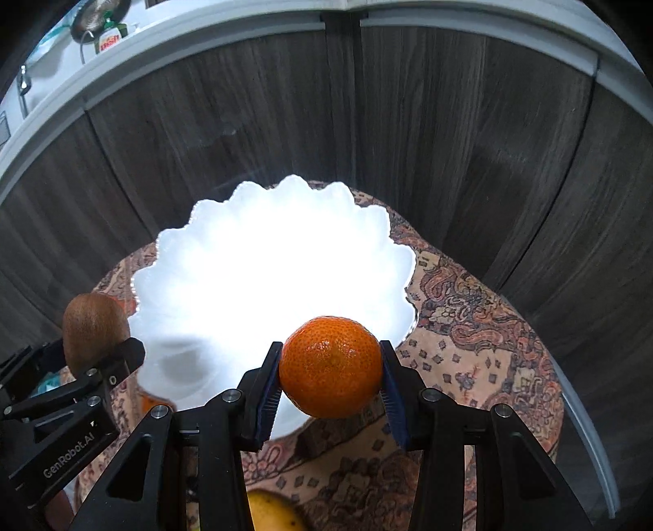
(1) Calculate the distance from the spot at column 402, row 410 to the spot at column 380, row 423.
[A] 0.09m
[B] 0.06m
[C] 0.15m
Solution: C
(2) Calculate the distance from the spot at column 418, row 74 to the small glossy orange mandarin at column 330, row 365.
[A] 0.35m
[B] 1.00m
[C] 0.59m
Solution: A
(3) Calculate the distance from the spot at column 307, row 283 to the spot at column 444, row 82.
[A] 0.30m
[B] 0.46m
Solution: A
